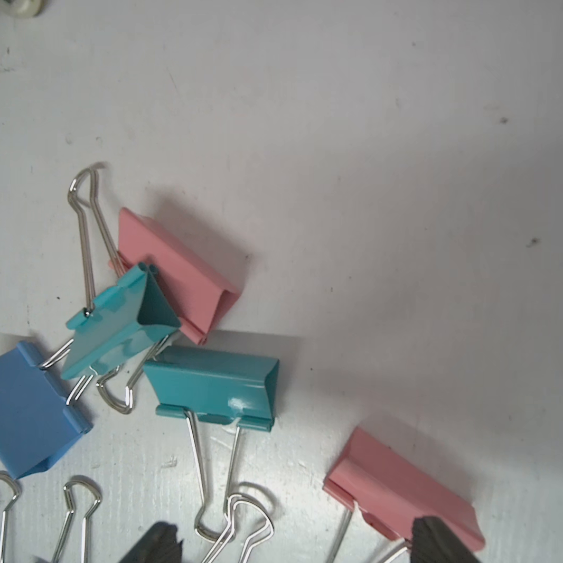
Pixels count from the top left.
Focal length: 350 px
Q: Which way should I jog the tool to line it up with the pink binder clip near (404, 492), left or right?
A: Right
Q: At what distance from the camera does the pink binder clip near (404, 492) appear in cm?
A: 12.1 cm
